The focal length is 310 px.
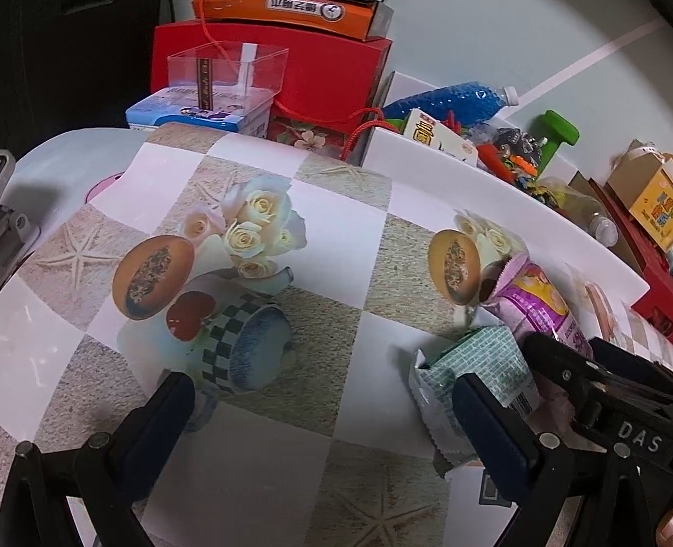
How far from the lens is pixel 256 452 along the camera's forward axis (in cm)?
10.2

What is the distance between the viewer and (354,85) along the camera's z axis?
0.298m

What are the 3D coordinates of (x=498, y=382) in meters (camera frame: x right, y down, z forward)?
(0.073, 0.048, 0.118)

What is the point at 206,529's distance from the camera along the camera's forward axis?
7.6 cm

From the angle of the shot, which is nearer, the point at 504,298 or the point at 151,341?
the point at 151,341

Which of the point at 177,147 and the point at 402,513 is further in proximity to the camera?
the point at 177,147

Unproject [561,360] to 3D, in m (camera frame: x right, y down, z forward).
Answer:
(0.110, 0.040, 0.115)

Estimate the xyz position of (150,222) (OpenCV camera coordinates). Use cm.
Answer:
(-10.7, -3.1, 15.3)

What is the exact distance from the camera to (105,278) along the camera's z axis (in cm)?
12.6

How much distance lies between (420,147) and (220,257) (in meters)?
0.176

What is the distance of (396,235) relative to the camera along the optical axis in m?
0.181

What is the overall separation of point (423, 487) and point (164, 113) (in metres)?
0.357

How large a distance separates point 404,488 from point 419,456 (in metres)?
0.017

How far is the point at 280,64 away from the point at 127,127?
17.8 centimetres

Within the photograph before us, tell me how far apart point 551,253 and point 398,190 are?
0.164m

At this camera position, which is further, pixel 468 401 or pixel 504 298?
pixel 504 298

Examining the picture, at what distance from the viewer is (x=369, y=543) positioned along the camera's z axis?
87 mm

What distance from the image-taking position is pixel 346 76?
0.957 feet

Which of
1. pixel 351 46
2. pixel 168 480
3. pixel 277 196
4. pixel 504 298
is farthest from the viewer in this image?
pixel 351 46

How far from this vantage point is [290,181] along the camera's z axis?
182 millimetres

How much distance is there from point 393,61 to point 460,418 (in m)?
0.530

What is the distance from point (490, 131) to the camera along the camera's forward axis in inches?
16.60

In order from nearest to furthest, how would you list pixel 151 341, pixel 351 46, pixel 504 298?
1. pixel 151 341
2. pixel 504 298
3. pixel 351 46
